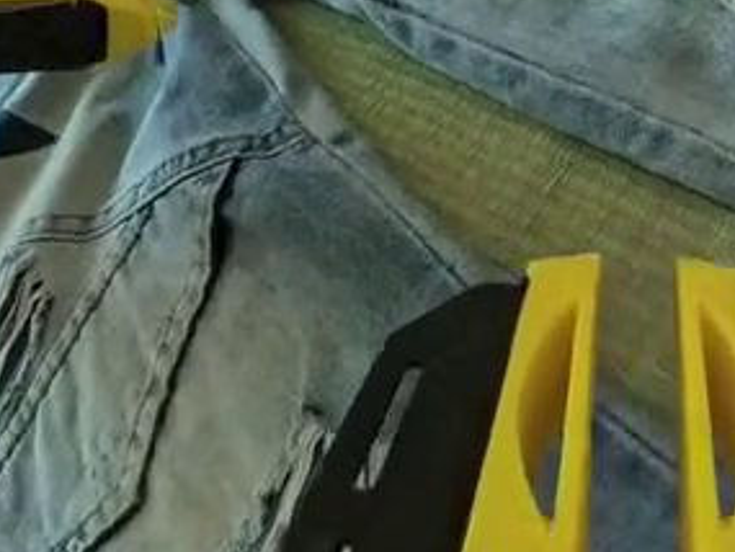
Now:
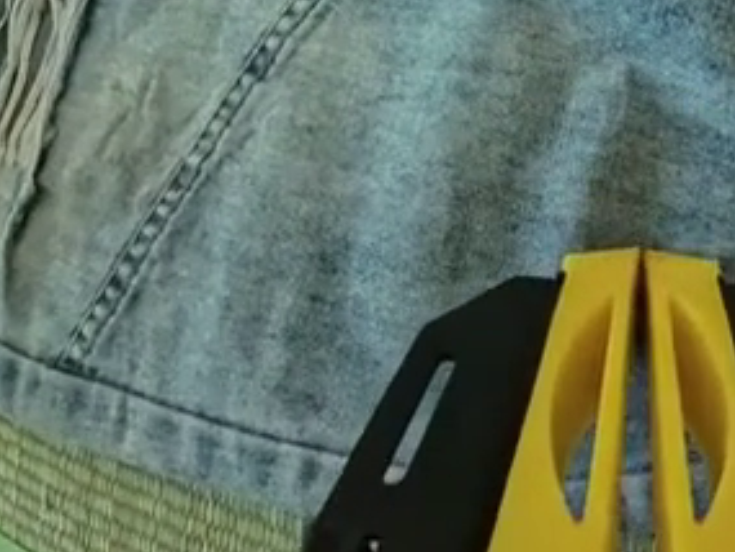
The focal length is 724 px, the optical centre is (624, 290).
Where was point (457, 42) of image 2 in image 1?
out of view
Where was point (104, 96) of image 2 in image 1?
out of view
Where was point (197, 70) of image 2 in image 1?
out of view
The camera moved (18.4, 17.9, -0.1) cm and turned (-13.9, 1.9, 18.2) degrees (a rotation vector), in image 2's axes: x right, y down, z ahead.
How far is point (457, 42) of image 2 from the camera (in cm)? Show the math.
In image 1: out of view, so can't triangulate
Depth ~ 20.1 cm
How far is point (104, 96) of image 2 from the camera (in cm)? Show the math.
In image 1: out of view, so can't triangulate
Depth ~ 22.0 cm
